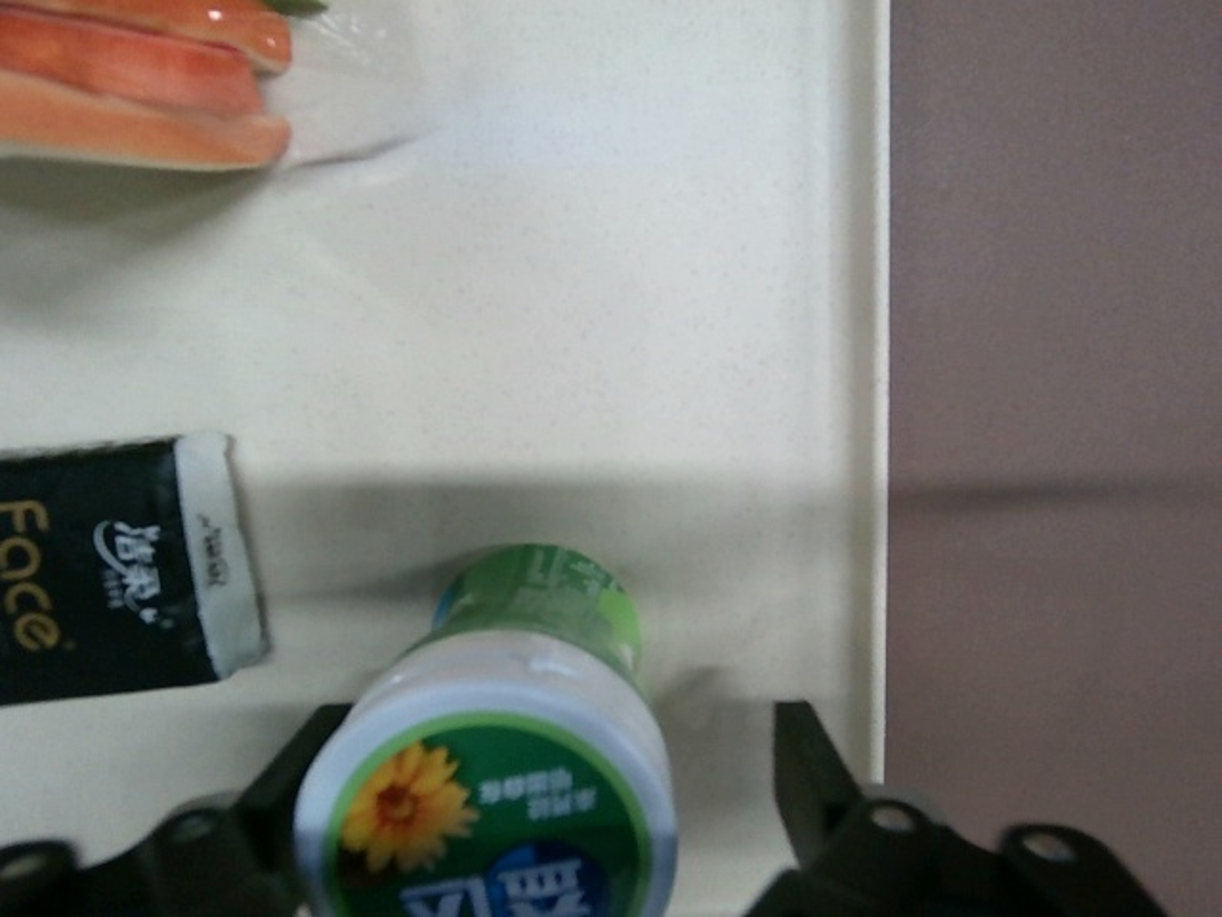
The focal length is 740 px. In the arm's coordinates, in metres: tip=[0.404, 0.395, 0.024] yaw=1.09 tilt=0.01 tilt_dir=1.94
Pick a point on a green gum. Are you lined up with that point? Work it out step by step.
Green gum: at (503, 763)
Where the gripper would land: (573, 712)
Error right in the image ≈ -0.006 m
Error up in the image ≈ 0.017 m (as if seen from straight overhead; perspective puts the point's pixel below the landing spot)
Image right, in the arm's axes = (cos(yaw), sin(yaw)) = (cos(1.09), sin(1.09)) = (0.462, 0.887)
Image up, in the arm's axes = (-sin(yaw), cos(yaw)) = (-0.887, 0.462)
Move = error right × image right + error up × image up = -0.006 × (0.462, 0.887) + 0.017 × (-0.887, 0.462) = (-0.018, 0.003) m
Goal = tip + move = (0.404, 0.395) + (-0.018, 0.003) = (0.386, 0.398) m
Length of the move = √((-0.018)² + 0.003²) = 0.018 m
Lined up (within 0.02 m)? 0.018 < 0.02, so yes
